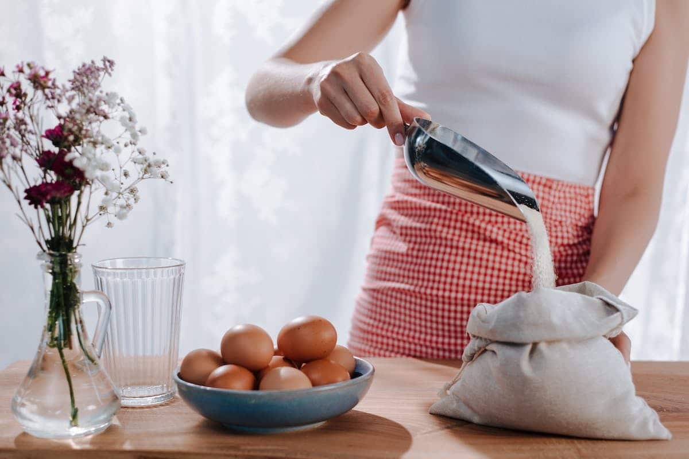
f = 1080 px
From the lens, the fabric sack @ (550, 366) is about 102.3 cm away.
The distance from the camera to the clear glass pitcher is 102.5 cm.
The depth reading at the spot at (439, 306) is 151.2 cm.
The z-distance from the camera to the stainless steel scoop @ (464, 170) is 112.3 cm.
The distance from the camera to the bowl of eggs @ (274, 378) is 103.0 cm.
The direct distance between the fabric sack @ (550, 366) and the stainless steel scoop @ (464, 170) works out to 22.8 cm.
